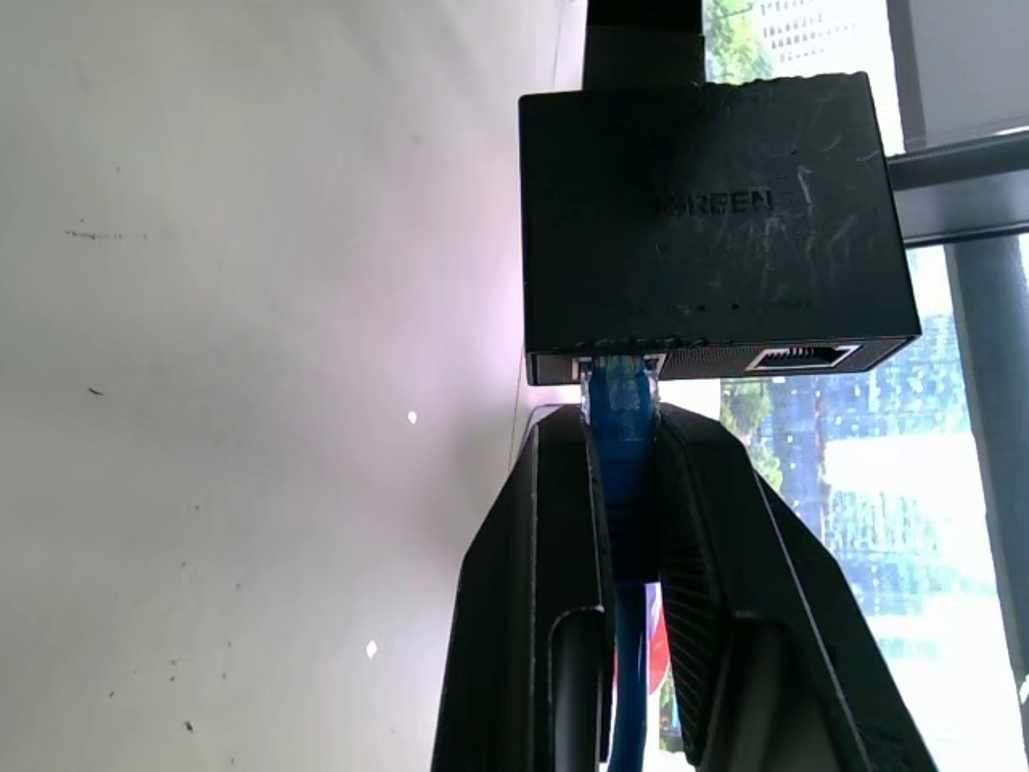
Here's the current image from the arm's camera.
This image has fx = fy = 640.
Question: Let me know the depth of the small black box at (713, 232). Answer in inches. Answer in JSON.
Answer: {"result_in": 3.4}

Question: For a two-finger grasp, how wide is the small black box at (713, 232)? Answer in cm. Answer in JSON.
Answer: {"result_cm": 5.1}

